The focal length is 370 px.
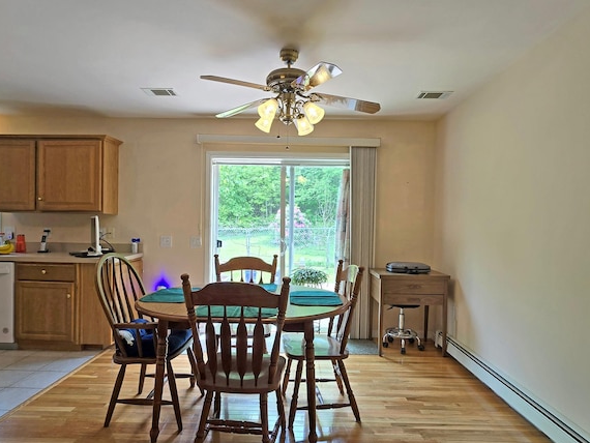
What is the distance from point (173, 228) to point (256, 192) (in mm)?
985

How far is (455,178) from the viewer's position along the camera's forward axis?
3573mm

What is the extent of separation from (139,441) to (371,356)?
211 centimetres

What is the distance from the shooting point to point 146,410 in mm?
2421

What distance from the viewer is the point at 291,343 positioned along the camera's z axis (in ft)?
7.88

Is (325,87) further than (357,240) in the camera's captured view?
No

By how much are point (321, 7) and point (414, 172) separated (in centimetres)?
247

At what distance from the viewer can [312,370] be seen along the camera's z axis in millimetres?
2083

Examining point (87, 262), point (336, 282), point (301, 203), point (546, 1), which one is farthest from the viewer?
point (301, 203)

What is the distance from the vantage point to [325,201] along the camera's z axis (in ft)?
13.7

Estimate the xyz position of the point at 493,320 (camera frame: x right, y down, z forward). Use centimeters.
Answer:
(151, 76, 285)

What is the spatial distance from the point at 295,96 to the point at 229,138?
6.03ft

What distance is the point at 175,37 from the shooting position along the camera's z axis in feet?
7.66

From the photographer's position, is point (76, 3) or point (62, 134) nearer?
point (76, 3)

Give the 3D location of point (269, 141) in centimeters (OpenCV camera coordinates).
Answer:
(-27, -86, 406)

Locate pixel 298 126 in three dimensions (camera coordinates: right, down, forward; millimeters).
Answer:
(24, -634, 2531)

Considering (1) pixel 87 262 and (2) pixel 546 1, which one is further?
(1) pixel 87 262

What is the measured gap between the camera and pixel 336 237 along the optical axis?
4148 millimetres

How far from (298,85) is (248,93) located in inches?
49.0

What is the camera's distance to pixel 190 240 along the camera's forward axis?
4.06 meters

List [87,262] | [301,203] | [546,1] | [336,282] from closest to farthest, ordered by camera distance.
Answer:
[546,1] → [336,282] → [87,262] → [301,203]

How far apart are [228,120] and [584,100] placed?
3.09 metres

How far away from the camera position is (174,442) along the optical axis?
6.74 ft
